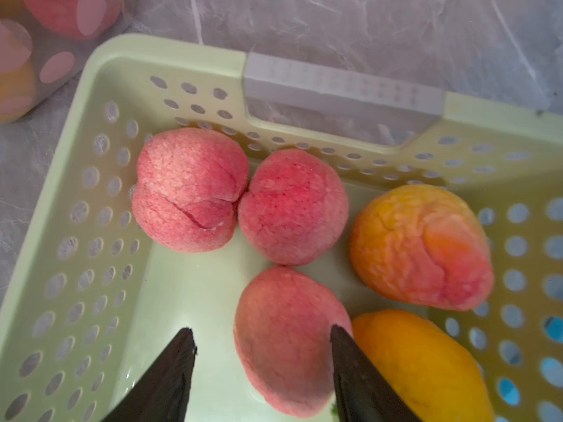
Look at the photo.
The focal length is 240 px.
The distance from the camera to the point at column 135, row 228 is 138 mm.
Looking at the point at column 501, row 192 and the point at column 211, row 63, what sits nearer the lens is the point at column 211, row 63.
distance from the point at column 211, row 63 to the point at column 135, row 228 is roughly 100 mm
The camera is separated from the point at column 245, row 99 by 107 mm.
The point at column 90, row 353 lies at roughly 122 mm from the camera.
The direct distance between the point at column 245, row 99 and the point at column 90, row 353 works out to 149 mm.
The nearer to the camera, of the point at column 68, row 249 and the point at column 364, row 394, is the point at column 364, row 394.
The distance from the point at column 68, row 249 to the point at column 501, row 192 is 207 mm.
